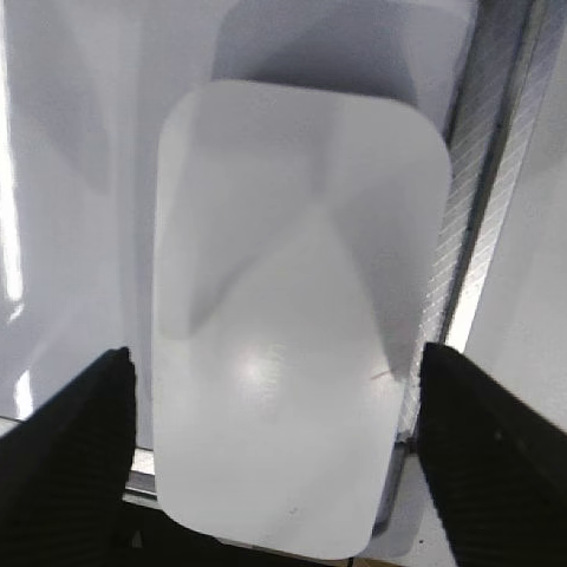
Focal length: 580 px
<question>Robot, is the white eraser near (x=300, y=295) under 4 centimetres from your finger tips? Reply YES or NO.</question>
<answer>YES.</answer>
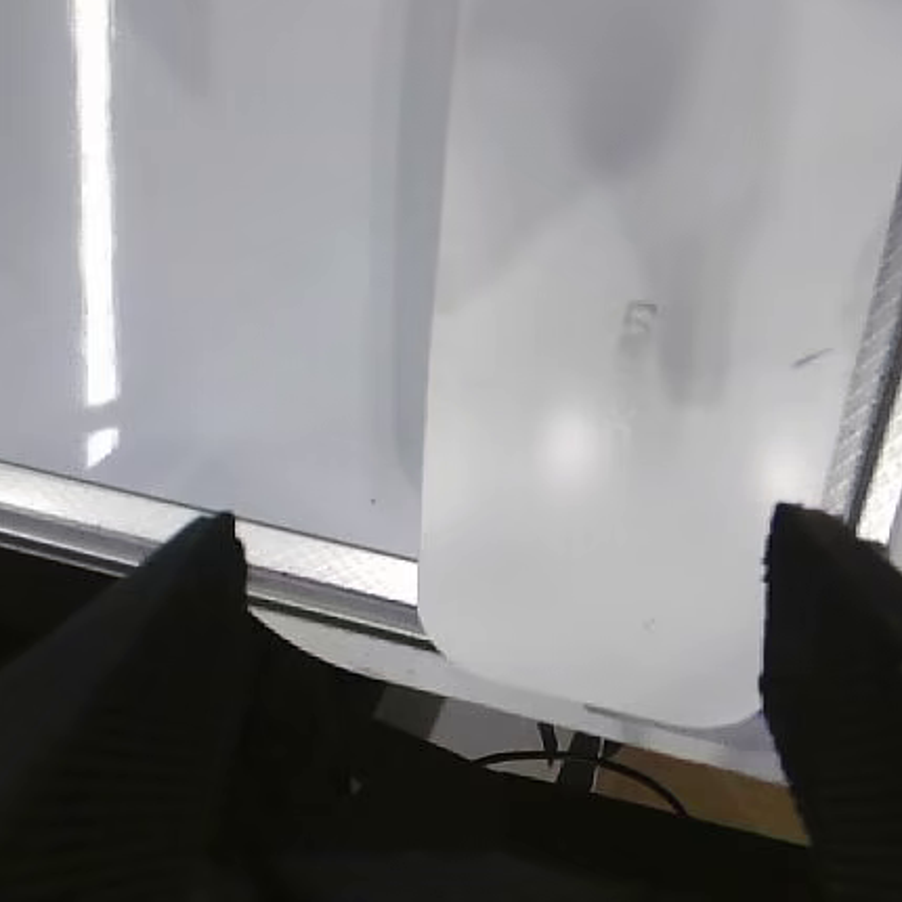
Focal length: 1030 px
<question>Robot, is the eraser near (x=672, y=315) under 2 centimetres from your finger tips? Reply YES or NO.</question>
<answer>NO.</answer>
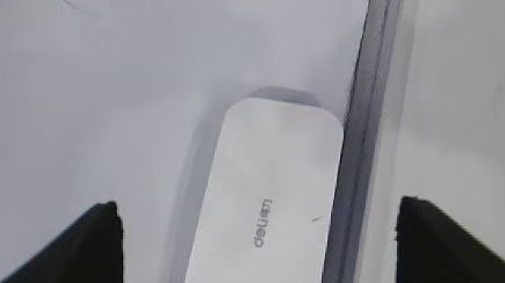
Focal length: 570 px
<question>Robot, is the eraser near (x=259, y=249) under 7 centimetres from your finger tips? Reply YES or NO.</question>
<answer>NO.</answer>
